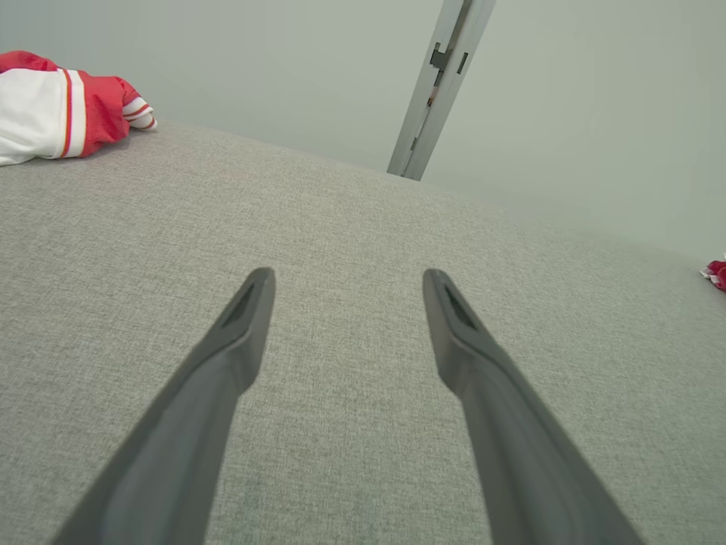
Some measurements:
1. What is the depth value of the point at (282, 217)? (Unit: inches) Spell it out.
twelve inches
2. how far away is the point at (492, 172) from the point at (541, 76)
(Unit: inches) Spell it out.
eight inches
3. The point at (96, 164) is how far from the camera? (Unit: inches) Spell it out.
eleven inches
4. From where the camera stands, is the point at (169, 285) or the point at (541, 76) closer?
the point at (169, 285)
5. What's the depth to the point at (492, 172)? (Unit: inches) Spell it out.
thirty-one inches
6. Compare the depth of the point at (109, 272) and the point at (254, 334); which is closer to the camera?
the point at (254, 334)
